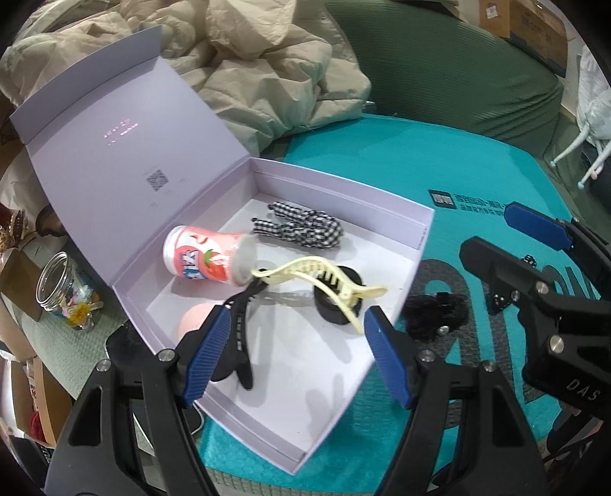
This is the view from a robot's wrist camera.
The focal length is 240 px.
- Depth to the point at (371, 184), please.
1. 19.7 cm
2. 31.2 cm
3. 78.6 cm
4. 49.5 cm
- 2. 31.2 cm
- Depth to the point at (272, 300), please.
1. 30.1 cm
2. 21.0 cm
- 2. 21.0 cm
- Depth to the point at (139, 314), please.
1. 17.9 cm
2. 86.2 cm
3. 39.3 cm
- 1. 17.9 cm
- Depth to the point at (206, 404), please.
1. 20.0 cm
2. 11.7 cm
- 2. 11.7 cm
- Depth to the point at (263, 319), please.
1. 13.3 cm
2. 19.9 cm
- 2. 19.9 cm
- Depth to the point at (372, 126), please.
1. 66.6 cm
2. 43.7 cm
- 2. 43.7 cm
